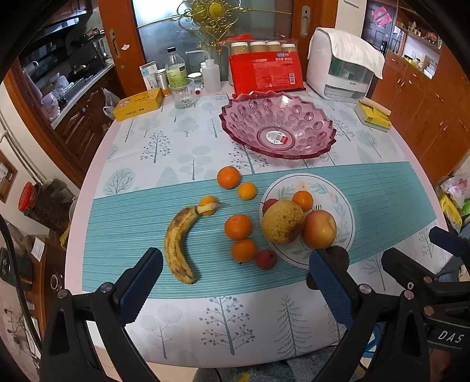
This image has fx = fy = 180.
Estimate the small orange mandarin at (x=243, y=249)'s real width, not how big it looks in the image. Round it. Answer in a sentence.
The estimated width of the small orange mandarin at (x=243, y=249) is 0.04 m.
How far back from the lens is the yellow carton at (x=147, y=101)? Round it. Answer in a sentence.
The yellow carton at (x=147, y=101) appears at a camera distance of 0.51 m.
